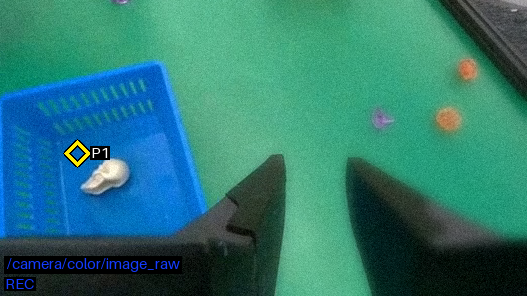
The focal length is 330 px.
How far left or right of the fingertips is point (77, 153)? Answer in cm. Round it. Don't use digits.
left by eighteen centimetres
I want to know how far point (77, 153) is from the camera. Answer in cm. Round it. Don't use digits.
twenty-seven centimetres
